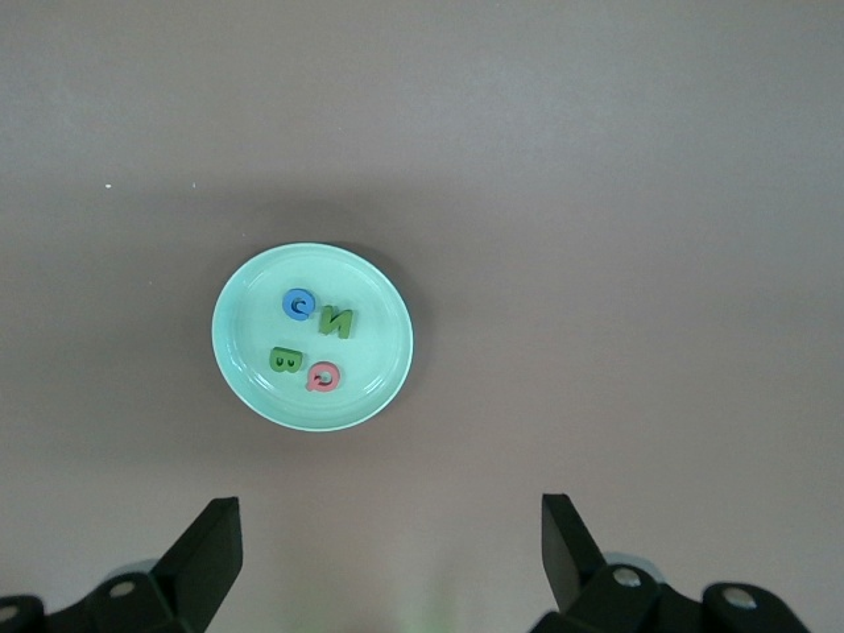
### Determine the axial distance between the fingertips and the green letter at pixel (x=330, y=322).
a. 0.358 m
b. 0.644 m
a

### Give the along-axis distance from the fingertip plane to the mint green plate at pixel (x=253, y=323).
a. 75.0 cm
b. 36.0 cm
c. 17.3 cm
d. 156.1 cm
b

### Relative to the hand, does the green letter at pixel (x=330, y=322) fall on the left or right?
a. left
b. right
a

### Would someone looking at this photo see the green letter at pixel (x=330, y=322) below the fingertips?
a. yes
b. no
b

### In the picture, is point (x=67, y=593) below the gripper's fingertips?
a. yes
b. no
a

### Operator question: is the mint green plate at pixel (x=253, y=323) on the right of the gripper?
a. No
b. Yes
a

